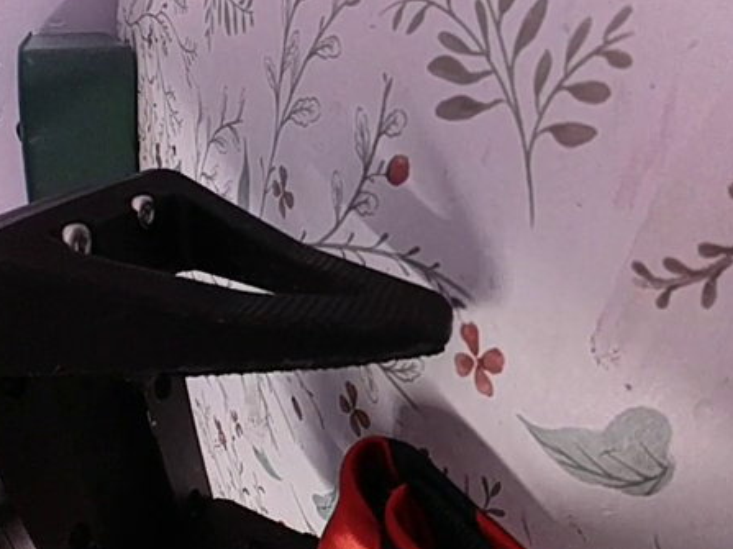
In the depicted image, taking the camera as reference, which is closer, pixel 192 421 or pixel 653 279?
pixel 653 279

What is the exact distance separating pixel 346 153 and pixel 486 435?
0.217 ft

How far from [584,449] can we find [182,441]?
0.109 meters

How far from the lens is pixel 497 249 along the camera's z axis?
85 millimetres

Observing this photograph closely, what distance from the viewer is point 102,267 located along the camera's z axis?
0.077m

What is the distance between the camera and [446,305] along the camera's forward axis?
0.301 feet

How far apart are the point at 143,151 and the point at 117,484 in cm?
29.4

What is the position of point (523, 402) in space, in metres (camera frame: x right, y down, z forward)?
(0.025, 0.020, 0.085)

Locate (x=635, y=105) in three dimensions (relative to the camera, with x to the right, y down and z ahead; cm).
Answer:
(3.2, -2.1, 6.0)

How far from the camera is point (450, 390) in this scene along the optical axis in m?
0.102

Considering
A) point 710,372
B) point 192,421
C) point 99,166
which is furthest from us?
point 99,166

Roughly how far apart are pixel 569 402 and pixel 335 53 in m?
0.088

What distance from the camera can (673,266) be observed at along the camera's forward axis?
0.193 ft

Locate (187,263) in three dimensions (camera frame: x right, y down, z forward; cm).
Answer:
(-4.0, -0.3, 12.0)

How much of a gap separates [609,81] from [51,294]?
81mm

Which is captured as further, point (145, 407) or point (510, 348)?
point (145, 407)

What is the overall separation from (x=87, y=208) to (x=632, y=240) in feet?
0.305

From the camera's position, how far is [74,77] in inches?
12.99

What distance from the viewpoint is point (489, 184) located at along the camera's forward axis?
3.32 inches

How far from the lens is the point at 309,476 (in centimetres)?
18.1

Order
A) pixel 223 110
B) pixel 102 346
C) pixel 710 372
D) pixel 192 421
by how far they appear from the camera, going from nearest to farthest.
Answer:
pixel 710 372 → pixel 102 346 → pixel 192 421 → pixel 223 110

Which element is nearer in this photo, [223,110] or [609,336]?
[609,336]

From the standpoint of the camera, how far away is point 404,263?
0.355 ft
